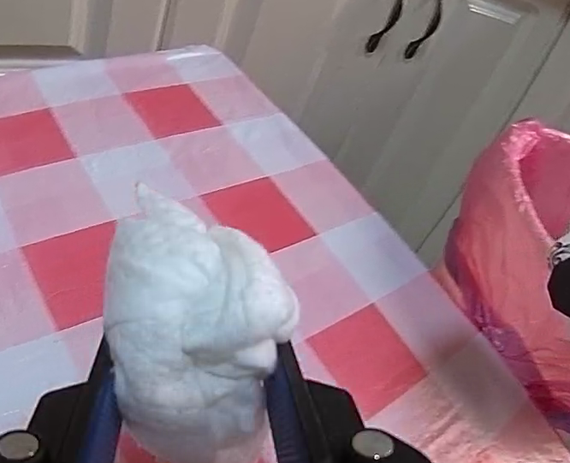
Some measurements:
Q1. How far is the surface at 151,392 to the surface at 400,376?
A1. 8.2in

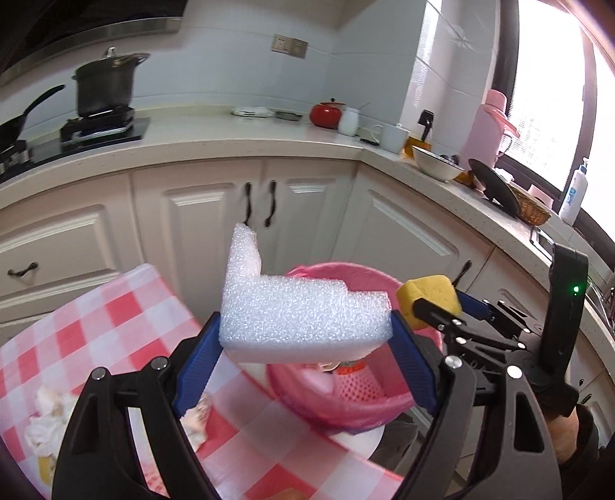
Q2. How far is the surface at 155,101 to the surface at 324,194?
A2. 30.4in

